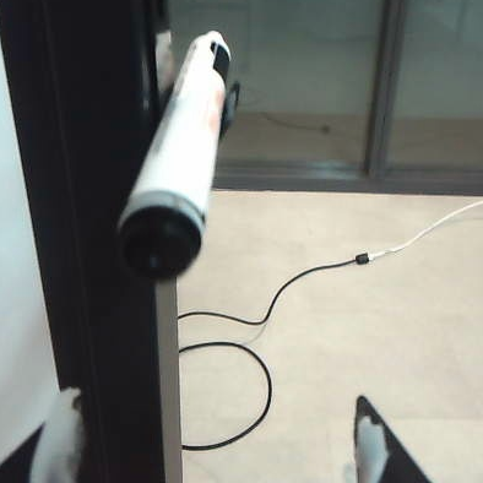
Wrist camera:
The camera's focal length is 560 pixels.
> What's the left-right and up-down distance between where the gripper is pointing and the marker at (180, 158)?
a. left by 12 mm, up by 25 mm
b. left by 12 mm, down by 25 mm
a
